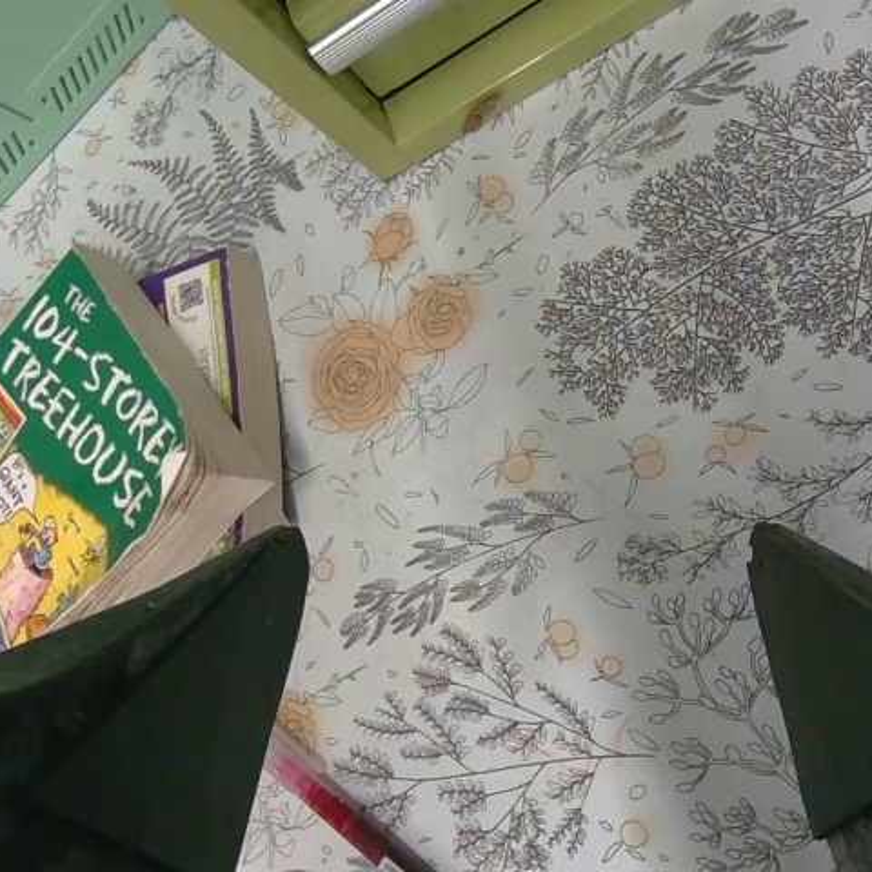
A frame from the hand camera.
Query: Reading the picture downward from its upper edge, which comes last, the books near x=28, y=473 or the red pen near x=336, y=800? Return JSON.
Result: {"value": "the red pen"}
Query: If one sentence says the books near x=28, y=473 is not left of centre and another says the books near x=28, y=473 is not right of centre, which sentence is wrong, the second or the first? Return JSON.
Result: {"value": "the first"}
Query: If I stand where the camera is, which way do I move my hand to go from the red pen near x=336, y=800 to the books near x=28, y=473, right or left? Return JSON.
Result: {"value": "left"}
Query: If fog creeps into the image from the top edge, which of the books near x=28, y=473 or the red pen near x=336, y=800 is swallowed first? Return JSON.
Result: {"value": "the books"}
